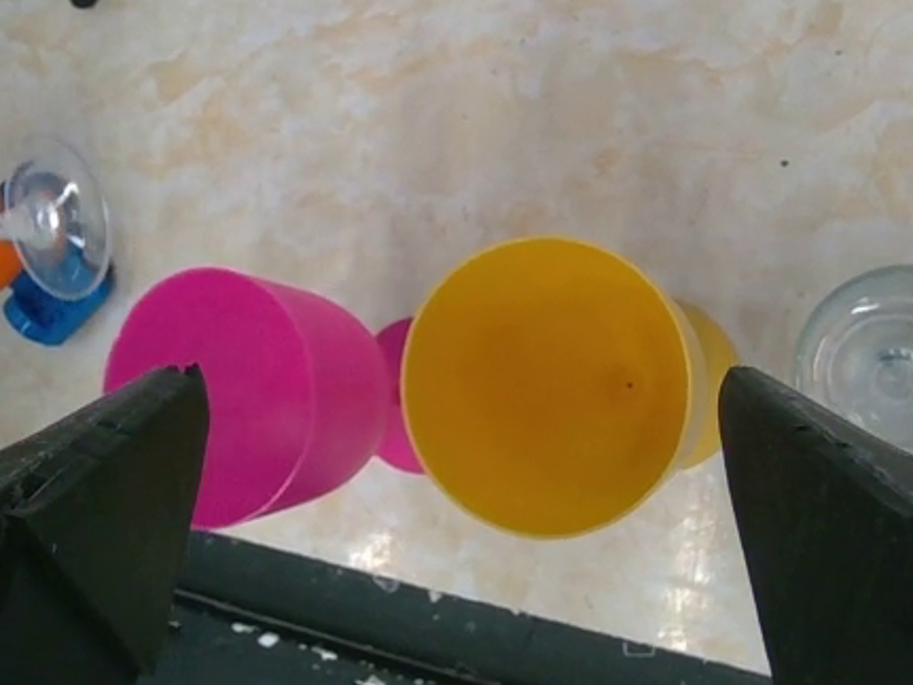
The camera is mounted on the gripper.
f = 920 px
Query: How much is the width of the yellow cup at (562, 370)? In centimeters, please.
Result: 8.3 centimetres
